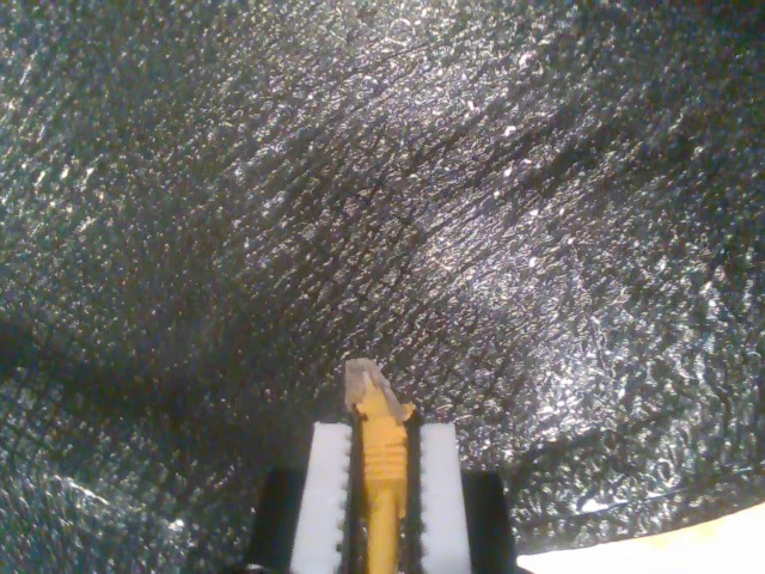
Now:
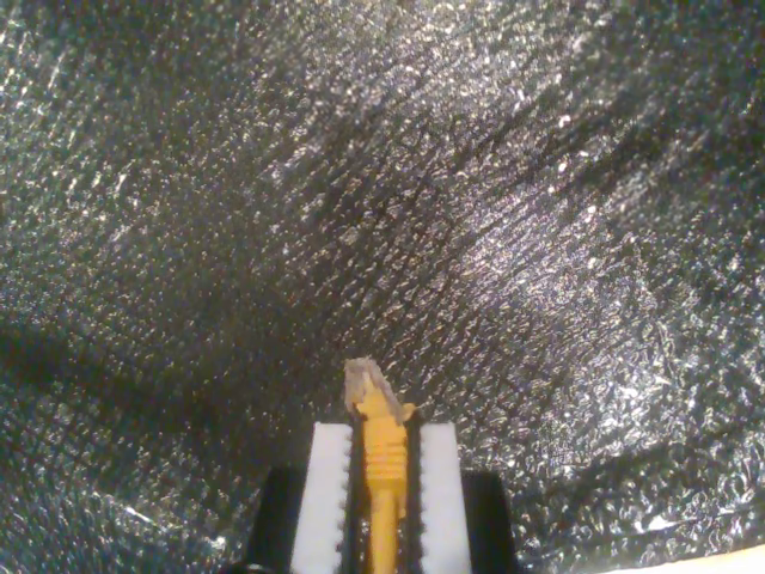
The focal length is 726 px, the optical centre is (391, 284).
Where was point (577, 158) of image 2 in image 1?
[521, 165]
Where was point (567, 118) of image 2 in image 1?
[512, 128]
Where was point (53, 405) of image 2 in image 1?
[16, 390]
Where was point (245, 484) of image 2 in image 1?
[202, 468]
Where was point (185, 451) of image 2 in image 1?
[145, 436]
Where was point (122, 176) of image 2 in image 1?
[89, 170]
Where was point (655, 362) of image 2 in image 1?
[589, 354]
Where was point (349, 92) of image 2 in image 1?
[310, 97]
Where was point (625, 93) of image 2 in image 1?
[566, 107]
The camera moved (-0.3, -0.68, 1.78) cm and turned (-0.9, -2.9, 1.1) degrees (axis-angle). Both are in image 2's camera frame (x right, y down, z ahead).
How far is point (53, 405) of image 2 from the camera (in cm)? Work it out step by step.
Match in image 1: (16, 390)
Lens distortion: small
Without the rotation = (16, 390) rotated by (0.9, 2.9, -1.1) degrees = (64, 383)
Shift in y = 383 - 405 = -22 px
Pixels from centre = 383 - 284 = 99 px
Depth = (focal length × move down - pixels from centre × move ahead) / shift = (726 × (-0.68) - 99 × 1.78) / (-22) = (-493.68 - 176.22) / (-22) = -669.9 / (-22) = 30.4 cm
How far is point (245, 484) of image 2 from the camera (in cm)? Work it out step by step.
Match in image 1: (202, 468)
Lens distortion: small
Without the rotation = (202, 468) rotated by (0.9, 2.9, -1.1) degrees = (245, 457)
Shift in y = 457 - 484 = -27 px
Pixels from centre = 457 - 284 = 173 px
Depth = (focal length × move down - pixels from centre × move ahead) / shift = (726 × (-0.68) - 173 × 1.78) / (-27) = (-493.68 - 307.94) / (-27) = -801.62 / (-27) = 29.7 cm
